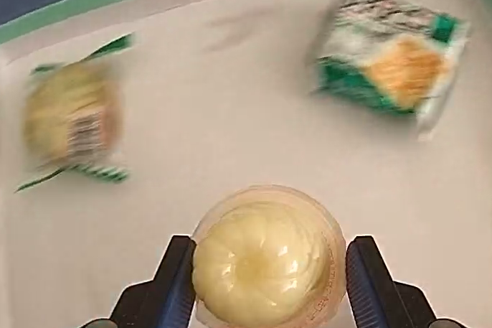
Question: Which side edge of the image is the green-edged cracker packet at (388, 54) not close to, left or right?
Answer: left

Question: Should someone behind the camera, looking the same way, grab the tray at (488, 213) with their right or left hand if they want to reach across their body?
Answer: left

Question: To group a napkin with the green-edged cracker packet at (388, 54), which side of the photo, right or left, should it be placed on?
Answer: right

